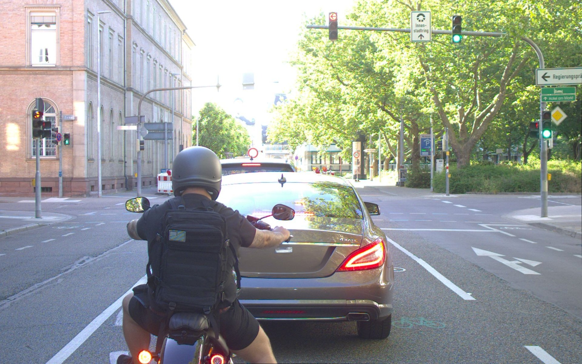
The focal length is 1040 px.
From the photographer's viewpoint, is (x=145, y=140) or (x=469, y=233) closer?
(x=469, y=233)

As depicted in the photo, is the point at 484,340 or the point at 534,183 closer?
the point at 484,340

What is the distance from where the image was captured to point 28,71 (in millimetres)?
48285

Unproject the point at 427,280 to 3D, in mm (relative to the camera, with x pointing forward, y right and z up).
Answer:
(13722, 1835, -1343)

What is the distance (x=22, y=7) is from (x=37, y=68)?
2.90 metres

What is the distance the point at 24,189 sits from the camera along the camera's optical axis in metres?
48.3

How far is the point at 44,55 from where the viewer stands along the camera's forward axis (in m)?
48.7

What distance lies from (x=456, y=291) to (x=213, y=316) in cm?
810

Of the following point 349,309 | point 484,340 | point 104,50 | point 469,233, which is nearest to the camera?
point 349,309

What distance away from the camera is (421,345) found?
8769 millimetres

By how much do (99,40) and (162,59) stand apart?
67.6 feet

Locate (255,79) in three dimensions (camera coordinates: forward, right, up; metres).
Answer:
(51.99, -1.67, 4.91)

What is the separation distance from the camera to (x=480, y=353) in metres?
8.54

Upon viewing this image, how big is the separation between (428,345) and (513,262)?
321 inches

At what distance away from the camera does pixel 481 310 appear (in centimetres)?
1104

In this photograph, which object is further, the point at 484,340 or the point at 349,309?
the point at 484,340

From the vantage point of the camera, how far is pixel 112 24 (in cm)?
5360

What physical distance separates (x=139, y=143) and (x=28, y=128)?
1286 cm

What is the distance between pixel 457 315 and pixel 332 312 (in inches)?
124

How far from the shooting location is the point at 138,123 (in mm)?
60777

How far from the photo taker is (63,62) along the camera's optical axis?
48710 millimetres

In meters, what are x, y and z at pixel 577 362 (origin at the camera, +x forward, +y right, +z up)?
(8.16, 2.26, -1.43)

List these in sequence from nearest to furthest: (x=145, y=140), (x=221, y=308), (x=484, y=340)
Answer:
(x=221, y=308), (x=484, y=340), (x=145, y=140)
